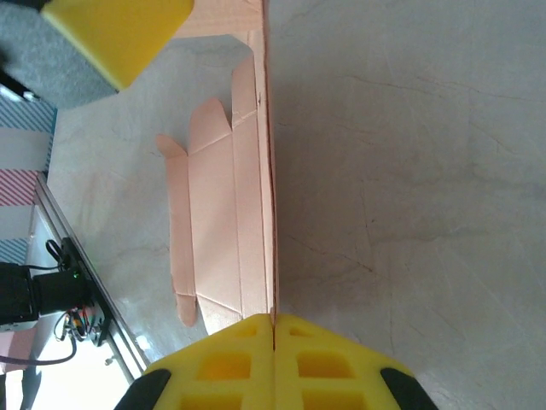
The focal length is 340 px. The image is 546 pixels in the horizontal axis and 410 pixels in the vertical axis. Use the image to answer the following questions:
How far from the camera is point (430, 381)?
19.2cm

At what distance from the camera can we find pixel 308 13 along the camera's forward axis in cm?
24.2

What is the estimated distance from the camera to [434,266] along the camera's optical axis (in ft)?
0.62

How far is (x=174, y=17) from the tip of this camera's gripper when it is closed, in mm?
98

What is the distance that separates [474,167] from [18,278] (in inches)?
21.41

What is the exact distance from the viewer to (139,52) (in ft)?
0.34

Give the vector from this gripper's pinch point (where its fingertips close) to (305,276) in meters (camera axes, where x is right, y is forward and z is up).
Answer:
(0.026, 0.156, -0.017)

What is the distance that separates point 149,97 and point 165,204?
0.13 m

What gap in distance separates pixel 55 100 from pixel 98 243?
42.9cm

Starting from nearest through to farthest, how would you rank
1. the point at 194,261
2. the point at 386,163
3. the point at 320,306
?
the point at 386,163
the point at 320,306
the point at 194,261

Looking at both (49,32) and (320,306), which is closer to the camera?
(49,32)

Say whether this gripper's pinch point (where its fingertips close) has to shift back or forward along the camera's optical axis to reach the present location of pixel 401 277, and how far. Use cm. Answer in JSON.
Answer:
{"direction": "forward", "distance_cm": 10.9}

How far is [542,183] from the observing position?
0.16 meters

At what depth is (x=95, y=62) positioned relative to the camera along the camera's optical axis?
0.10 metres

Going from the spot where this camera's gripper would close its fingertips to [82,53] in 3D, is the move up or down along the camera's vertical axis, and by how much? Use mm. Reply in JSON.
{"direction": "up", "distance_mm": 78}

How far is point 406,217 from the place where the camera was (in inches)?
7.84

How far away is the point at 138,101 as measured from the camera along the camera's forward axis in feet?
1.34

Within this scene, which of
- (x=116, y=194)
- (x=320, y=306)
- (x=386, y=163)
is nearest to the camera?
(x=386, y=163)

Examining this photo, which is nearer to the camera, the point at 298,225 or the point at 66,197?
the point at 298,225

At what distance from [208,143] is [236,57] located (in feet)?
0.26

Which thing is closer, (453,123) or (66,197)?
(453,123)

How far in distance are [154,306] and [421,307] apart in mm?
306

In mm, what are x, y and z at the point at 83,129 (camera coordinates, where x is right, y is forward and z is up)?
(-296, 530, 122)

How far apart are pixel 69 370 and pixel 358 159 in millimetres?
653

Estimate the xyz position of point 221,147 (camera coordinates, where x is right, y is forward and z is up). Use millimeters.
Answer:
(-42, 293, 51)

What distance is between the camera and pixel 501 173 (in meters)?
0.17

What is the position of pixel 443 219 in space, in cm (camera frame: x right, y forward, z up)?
(9.7, 18.6, -0.7)
